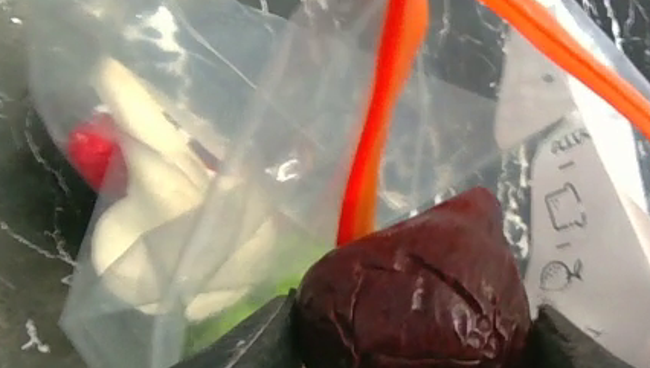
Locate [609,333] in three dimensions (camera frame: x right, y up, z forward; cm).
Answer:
(5.2, -2.7, 11.4)

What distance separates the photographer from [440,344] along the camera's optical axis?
11.8 centimetres

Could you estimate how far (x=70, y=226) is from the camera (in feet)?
1.01

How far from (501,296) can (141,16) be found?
25.1 centimetres

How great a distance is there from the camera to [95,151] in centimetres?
30.0

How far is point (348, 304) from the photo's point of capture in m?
0.13

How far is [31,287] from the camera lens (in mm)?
298

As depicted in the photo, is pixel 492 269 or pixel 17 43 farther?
pixel 17 43

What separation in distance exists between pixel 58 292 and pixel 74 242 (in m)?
0.02

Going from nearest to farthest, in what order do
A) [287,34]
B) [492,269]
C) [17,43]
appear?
[492,269]
[17,43]
[287,34]

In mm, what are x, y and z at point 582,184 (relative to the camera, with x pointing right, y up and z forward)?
(46, 0, 113)

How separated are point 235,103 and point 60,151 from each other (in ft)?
0.29

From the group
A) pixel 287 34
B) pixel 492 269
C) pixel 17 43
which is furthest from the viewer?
pixel 287 34

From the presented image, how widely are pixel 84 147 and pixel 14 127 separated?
2.7 cm

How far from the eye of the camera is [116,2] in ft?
1.04

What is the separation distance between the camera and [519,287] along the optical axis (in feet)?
0.42

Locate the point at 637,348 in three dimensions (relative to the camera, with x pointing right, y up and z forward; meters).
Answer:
(0.056, -0.029, 0.110)

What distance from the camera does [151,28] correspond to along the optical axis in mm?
326

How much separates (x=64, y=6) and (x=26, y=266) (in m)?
0.11

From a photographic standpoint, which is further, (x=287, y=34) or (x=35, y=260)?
(x=287, y=34)

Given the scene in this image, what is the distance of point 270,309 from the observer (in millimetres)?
135

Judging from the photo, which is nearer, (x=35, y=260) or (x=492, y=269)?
(x=492, y=269)
